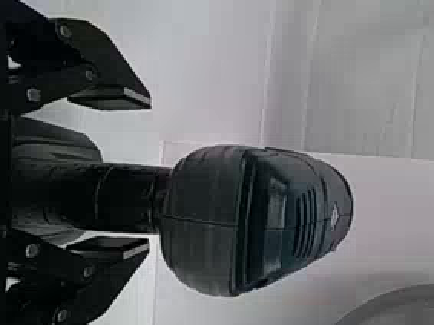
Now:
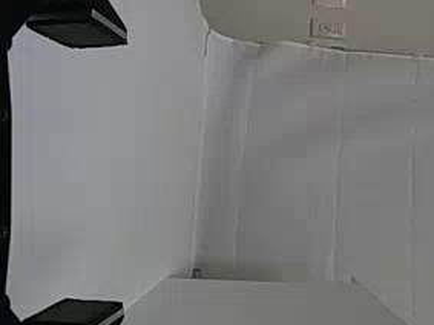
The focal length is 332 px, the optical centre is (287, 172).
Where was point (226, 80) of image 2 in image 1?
out of view
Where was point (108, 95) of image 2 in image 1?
out of view
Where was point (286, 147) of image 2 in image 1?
[360, 42]
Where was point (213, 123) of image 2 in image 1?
[282, 16]
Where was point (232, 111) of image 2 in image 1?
[302, 3]
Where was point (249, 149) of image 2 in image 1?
[319, 44]
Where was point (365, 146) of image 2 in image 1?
out of view
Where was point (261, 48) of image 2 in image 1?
out of view
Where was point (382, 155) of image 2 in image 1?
out of view
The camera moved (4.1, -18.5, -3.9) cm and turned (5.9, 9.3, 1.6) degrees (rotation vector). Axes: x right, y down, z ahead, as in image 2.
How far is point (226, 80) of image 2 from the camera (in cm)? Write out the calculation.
Same point in image 1: out of view, so can't triangulate
Depth by eye ≈ 97.2 cm
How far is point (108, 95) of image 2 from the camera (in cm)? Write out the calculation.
Same point in image 1: out of view, so can't triangulate
Depth by eye ≈ 39.2 cm
